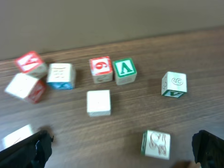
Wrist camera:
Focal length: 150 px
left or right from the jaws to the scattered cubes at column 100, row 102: Left
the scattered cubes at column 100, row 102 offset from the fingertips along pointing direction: 10.8 centimeters
